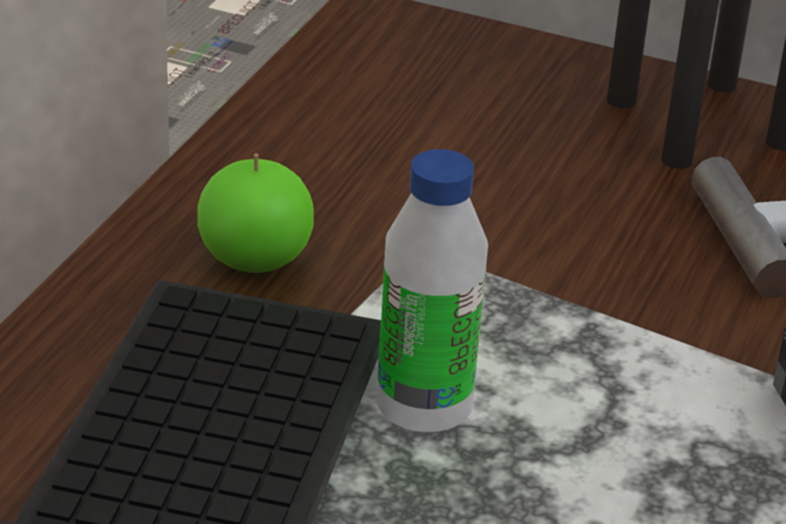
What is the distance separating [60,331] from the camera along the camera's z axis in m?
1.005

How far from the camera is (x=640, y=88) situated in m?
1.255

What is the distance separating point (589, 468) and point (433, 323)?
10.9 cm

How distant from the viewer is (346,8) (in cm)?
132.9

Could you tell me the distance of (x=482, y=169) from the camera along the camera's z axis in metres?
1.160

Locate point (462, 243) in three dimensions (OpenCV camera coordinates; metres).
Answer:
(0.033, -0.009, 0.894)

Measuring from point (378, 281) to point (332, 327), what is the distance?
0.245 feet

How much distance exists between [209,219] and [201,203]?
0.013m

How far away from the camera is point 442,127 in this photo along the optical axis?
3.938 ft

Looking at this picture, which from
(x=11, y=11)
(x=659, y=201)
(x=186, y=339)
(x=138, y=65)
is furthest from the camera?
(x=138, y=65)

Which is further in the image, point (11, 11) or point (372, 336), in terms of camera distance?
point (11, 11)

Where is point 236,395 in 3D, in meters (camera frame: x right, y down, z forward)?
(-0.079, 0.067, 0.940)

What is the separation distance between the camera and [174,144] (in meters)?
2.576

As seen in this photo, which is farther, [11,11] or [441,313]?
[11,11]

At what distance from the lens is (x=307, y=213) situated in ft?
3.405

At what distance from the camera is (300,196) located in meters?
1.035

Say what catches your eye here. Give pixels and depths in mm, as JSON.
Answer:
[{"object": "bottle", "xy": [432, 298], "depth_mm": 902}]

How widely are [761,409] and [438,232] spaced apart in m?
0.214
